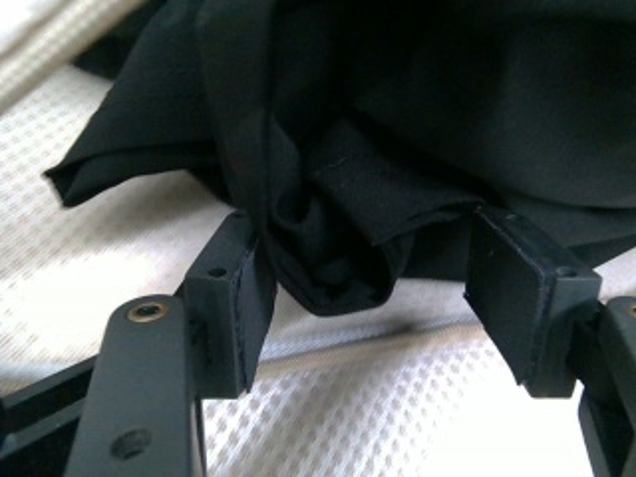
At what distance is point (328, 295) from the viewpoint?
107 mm

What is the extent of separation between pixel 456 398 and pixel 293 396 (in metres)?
0.05

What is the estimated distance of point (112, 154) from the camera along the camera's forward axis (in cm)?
10.9

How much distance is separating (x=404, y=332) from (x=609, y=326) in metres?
0.08

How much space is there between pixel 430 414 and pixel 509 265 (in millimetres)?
69

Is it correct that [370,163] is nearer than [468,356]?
Yes

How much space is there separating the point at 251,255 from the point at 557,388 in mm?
63

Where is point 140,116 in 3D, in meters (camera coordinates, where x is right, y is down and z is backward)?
(-0.043, -0.029, -0.106)

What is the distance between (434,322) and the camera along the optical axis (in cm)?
13.7

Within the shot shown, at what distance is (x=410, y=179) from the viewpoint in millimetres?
103

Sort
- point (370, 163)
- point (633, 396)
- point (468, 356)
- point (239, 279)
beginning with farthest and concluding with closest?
1. point (468, 356)
2. point (370, 163)
3. point (239, 279)
4. point (633, 396)

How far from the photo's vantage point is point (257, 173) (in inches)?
3.57

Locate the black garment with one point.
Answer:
(481, 102)

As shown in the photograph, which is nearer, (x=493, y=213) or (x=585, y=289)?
(x=585, y=289)

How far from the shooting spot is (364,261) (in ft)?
0.36

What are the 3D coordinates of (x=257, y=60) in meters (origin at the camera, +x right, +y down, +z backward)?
(-0.011, -0.034, -0.083)

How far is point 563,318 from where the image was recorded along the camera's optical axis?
7.2cm

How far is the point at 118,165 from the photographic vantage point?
110 mm
